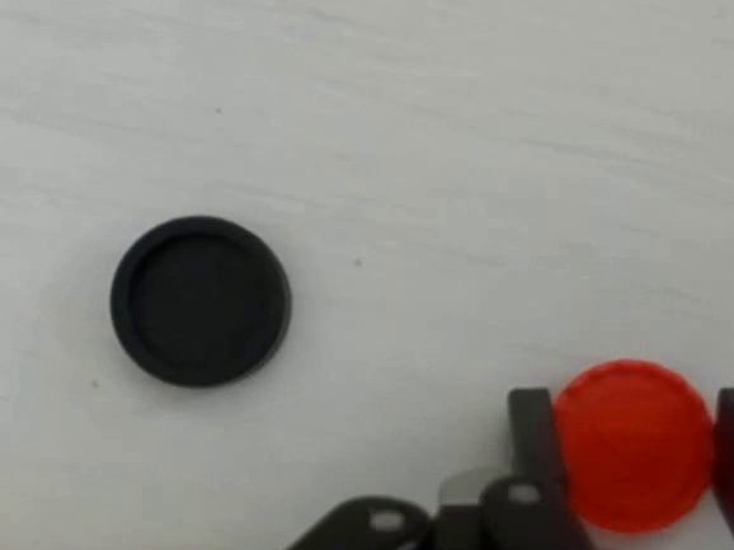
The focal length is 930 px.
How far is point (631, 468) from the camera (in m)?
0.166
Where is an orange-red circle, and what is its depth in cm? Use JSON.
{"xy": [634, 454], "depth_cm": 16.7}
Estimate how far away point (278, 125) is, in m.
0.179
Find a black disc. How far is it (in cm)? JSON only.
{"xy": [200, 302], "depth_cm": 17.1}
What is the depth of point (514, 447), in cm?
14.6
